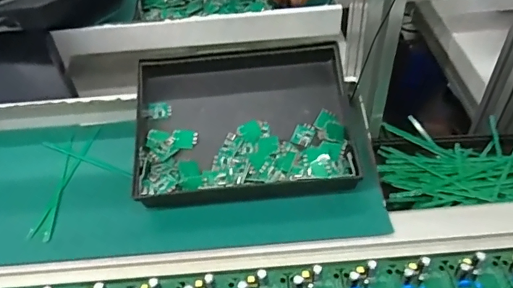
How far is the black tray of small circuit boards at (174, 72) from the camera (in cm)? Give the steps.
Edges: (137, 119), (348, 100)
Real size ≈ 22.9 cm
Apparent size = sqrt((348 - 137)^2 + (119 - 100)^2) = 212 px
Focal length ≈ 440 px
Distance from the camera = focal length * real size / apparent size = 440 * 22.9 / 212 = 47.5 cm
